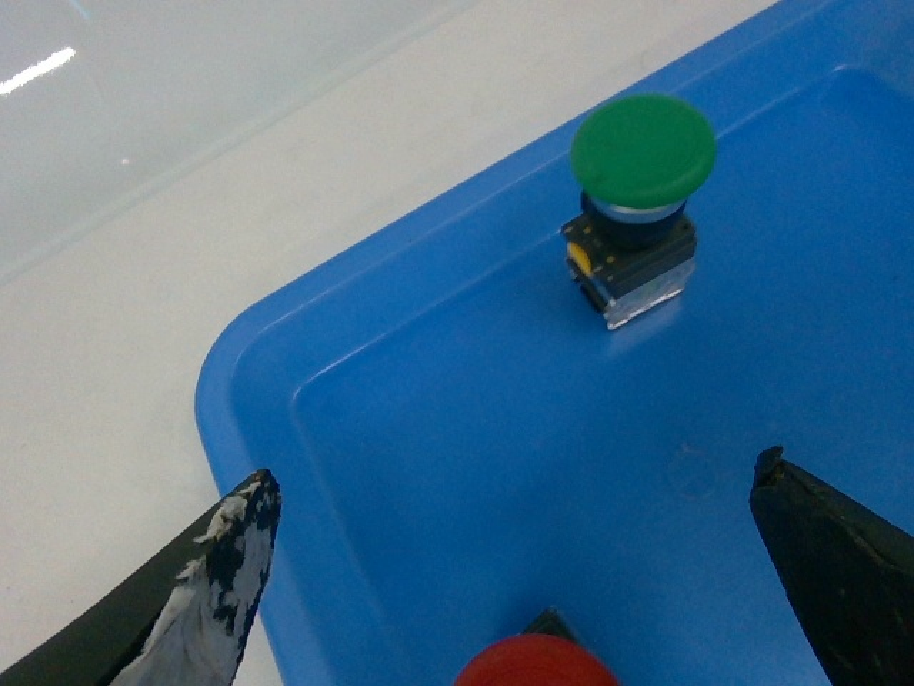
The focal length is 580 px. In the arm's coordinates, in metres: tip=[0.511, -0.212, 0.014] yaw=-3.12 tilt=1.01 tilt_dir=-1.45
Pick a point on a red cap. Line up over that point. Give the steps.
Red cap: at (536, 662)
Going straight down, the gripper lands at: (552, 563)
Gap right in the image ~ -0.001 m
Gap up in the image ~ -0.027 m
Image right, in the arm's axes = (cos(yaw), sin(yaw)) = (cos(-3.12), sin(-3.12)) = (-1.000, -0.022)
Image up, in the arm's axes = (-sin(yaw), cos(yaw)) = (0.022, -1.000)
Move = gap right * image right + gap up * image up = -0.001 * (-1.000, -0.022) + (-0.027) * (0.022, -1.000) = (0.000, 0.027) m
New position = tip + move = (0.511, -0.212) + (0.000, 0.027) = (0.511, -0.185) m
Length of the move = sqrt(0.000**2 + 0.027**2) = 0.027 m
Lined up before the move (within 0.02 m)? 0.027 >= 0.02, so no
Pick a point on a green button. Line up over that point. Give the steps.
Green button: at (643, 150)
Going straight down, the gripper lands at: (552, 563)
Gap right in the image ~ 0.037 m
Gap up in the image ~ 0.093 m
Image right, in the arm's axes = (cos(yaw), sin(yaw)) = (cos(-3.12), sin(-3.12)) = (-1.000, -0.022)
Image up, in the arm's axes = (-sin(yaw), cos(yaw)) = (0.022, -1.000)
Move = gap right * image right + gap up * image up = 0.037 * (-1.000, -0.022) + 0.093 * (0.022, -1.000) = (-0.035, -0.094) m
New position = tip + move = (0.511, -0.212) + (-0.035, -0.094) = (0.476, -0.306) m
Length of the move = sqrt((-0.035)**2 + (-0.094)**2) = 0.100 m
Lined up before the move (within 0.02 m)? 0.100 >= 0.02, so no
